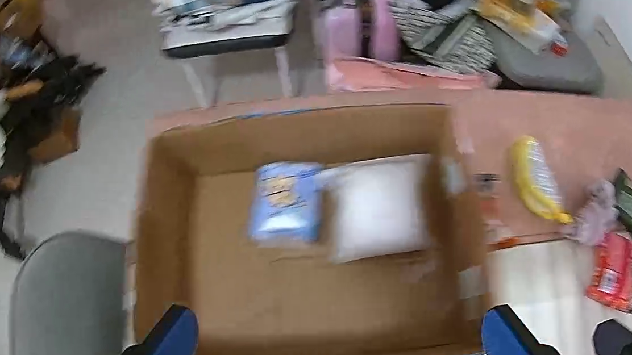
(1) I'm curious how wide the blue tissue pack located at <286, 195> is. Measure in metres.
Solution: approx. 0.08 metres
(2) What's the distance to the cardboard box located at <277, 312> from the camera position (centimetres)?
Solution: approx. 39 centimetres
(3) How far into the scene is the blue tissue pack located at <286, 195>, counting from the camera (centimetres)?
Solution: approx. 41 centimetres
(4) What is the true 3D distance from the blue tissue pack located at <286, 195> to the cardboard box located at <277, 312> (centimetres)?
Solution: approx. 14 centimetres
